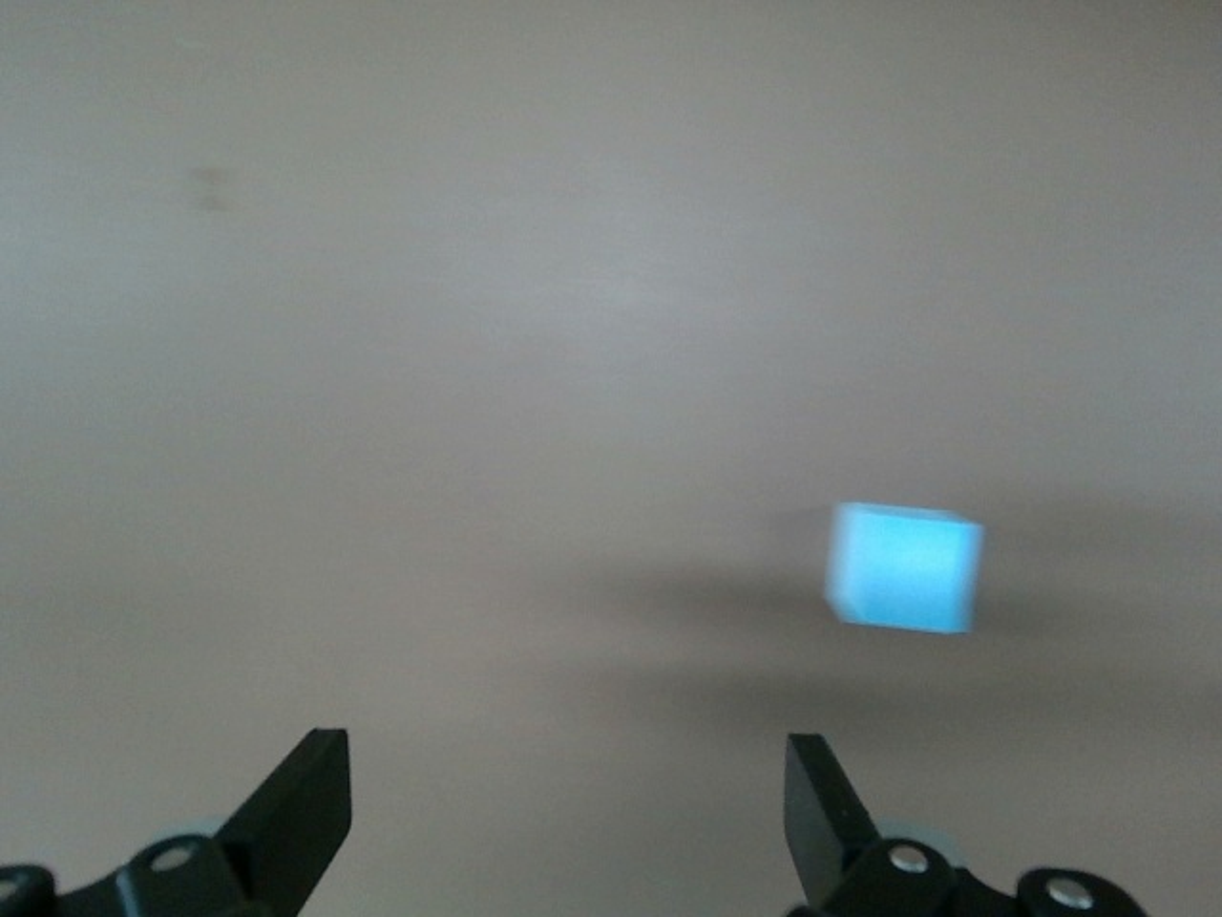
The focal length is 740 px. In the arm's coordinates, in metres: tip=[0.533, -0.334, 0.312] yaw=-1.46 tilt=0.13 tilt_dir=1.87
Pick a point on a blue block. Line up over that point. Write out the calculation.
Blue block: at (902, 562)
Spot straight below the gripper: (662, 508)
Gap right in the picture ≈ 0.131 m
Gap up in the picture ≈ -0.016 m
Picture right, in the arm's axes = (cos(yaw), sin(yaw)) = (cos(-1.46), sin(-1.46)) = (0.111, -0.994)
Picture up, in the arm's axes = (-sin(yaw), cos(yaw)) = (0.994, 0.111)
Move = gap right × picture right + gap up × picture up = 0.131 × (0.111, -0.994) + (-0.016) × (0.994, 0.111) = (-0.001, -0.132) m
Goal = tip + move = (0.533, -0.334) + (-0.001, -0.132) = (0.532, -0.466) m
Distance to move = √((-0.001)² + (-0.132)²) = 0.132 m
Lined up before the move (within 0.02 m)? 0.132 ≥ 0.02, so no
